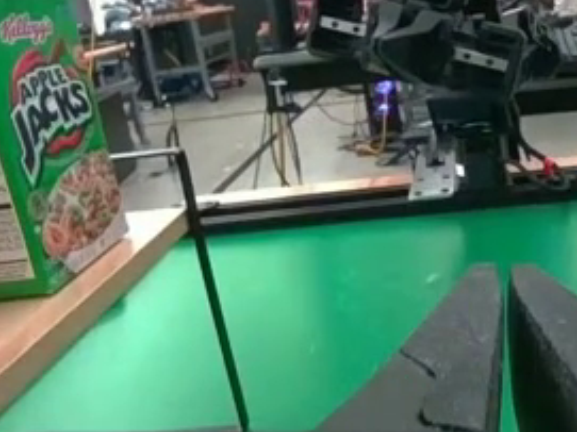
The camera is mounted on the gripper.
> Work out which of the surface at (39, 213) and the surface at (150, 430) is closer to the camera. Answer in JSON.
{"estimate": "surface at (39, 213)"}
> Work out which of the surface at (90, 92) and the surface at (258, 345) is closer to the camera. Answer in JSON.
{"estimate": "surface at (90, 92)"}
> Work out which of the surface at (13, 279) and the surface at (314, 26) is closer to the camera. Answer in JSON.
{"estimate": "surface at (13, 279)"}
> Give me the depth of the surface at (28, 103). Answer in cm. Answer in JSON.
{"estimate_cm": 30.0}
> What is the true 3D distance from the surface at (90, 92) to the surface at (13, 279)? Answer in cm. Answer in JSON.
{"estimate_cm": 9.2}
